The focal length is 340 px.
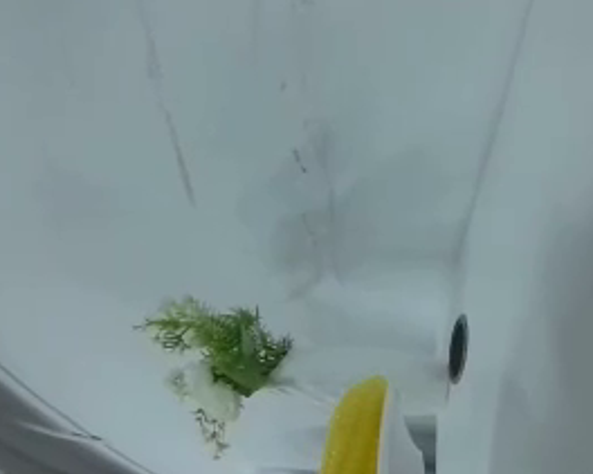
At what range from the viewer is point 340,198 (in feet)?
1.248

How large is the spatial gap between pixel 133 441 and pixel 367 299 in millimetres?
1408

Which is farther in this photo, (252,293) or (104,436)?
(104,436)

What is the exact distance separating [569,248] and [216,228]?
39.7 centimetres

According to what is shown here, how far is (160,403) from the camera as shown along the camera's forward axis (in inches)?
35.78

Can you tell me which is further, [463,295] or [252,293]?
[252,293]

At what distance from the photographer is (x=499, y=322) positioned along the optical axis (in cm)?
19.8

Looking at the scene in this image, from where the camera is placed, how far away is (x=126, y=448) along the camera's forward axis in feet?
4.778

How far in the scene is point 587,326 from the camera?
0.309ft

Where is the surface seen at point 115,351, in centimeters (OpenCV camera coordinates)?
(-42.3, 23.0, 75.7)

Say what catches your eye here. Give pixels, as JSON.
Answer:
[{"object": "corn", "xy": [356, 439]}]

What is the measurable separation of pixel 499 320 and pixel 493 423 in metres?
0.073

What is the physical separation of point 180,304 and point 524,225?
12.75 inches

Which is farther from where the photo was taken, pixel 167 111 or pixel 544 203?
pixel 167 111

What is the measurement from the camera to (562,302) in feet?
0.389

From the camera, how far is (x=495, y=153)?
0.916ft

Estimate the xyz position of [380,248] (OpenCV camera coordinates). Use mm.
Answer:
(97, 11, 401)

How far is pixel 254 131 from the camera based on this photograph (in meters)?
0.365
